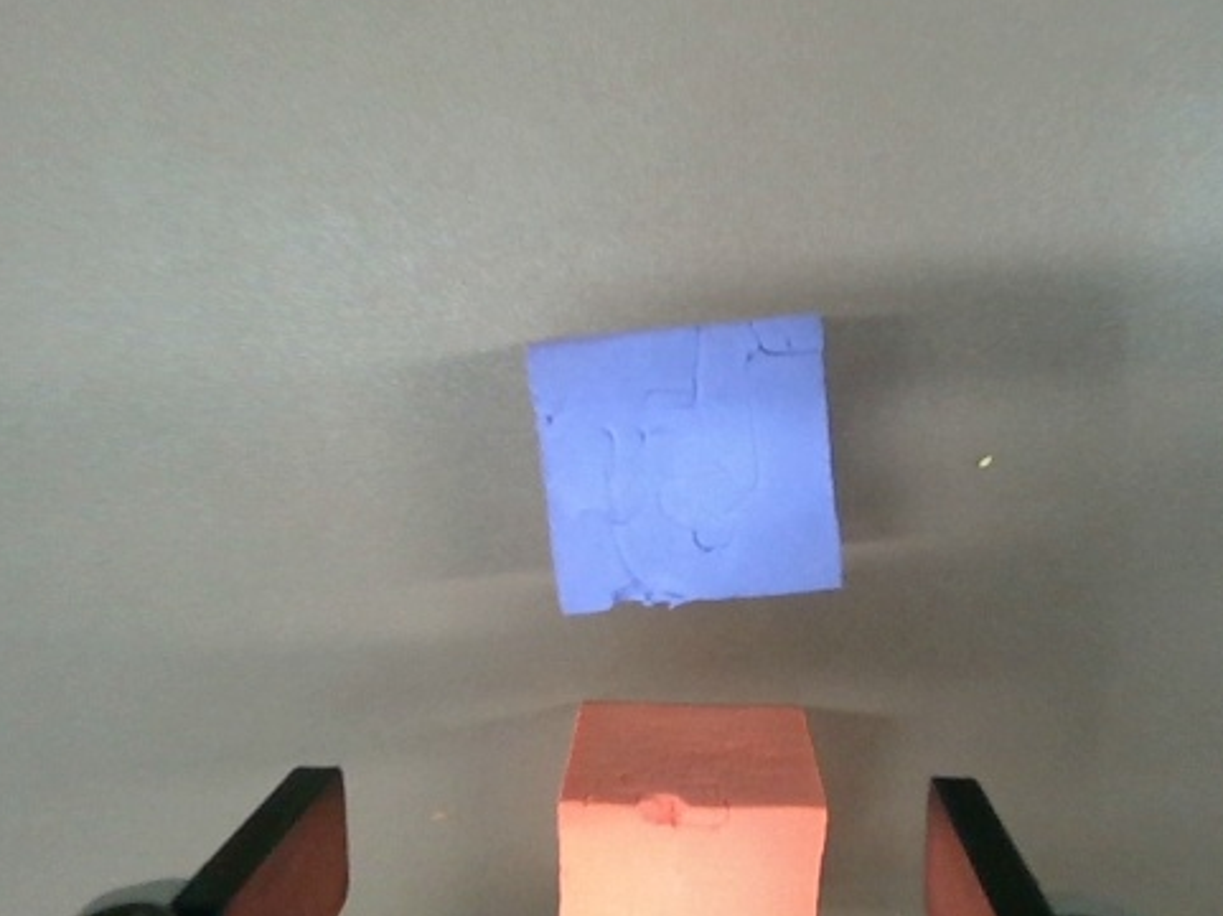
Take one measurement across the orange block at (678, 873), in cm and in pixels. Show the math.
True size ≈ 6.0 cm
Opposite edges: (558, 869), (820, 878)
Size in the image = √((820 - 558)² + (878 - 869)²) = 262 px
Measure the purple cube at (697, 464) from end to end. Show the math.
True size ≈ 6.1 cm
Opposite edges: (542, 480), (831, 451)
Size in the image = √((831 - 542)² + (480 - 451)²) = 290 px
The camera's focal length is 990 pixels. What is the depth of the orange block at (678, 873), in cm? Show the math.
Distance = focal length · true size / size in the image = 990 · 6.0 / 262 = 22.7 cm
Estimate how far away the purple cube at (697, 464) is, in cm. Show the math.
Distance = focal length · true size / size in the image = 990 · 6.1 / 290 = 20.8 cm
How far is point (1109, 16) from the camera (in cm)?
25.1
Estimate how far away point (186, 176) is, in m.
0.25
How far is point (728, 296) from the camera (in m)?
0.26
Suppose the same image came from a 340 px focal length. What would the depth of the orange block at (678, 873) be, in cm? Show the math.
Distance = focal length · true size / size in the image = 340 · 6.0 / 262 = 7.8 cm
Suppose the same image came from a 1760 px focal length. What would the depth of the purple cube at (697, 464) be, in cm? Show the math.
Distance = focal length · true size / size in the image = 1760 · 6.1 / 290 = 37.0 cm
